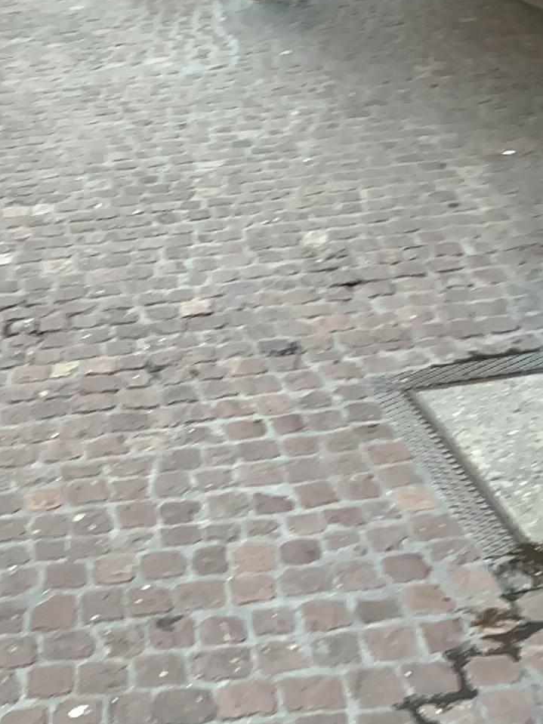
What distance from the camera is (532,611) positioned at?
2.30 m

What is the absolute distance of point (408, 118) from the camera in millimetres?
5059

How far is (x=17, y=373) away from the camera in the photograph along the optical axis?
328 cm

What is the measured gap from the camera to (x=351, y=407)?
3.03 metres

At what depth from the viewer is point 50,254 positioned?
4037 millimetres

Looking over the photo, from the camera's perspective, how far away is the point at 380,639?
2.24 meters

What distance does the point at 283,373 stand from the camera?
10.5ft

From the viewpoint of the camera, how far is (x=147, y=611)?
235cm

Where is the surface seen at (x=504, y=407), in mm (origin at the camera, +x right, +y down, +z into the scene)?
(573, 114, 3015)

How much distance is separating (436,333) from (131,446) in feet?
3.20

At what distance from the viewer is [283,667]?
218 centimetres

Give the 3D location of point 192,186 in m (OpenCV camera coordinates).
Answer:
(-0.29, -0.65, 4.53)

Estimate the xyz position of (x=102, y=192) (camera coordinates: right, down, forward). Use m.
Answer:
(-0.64, -0.64, 4.55)
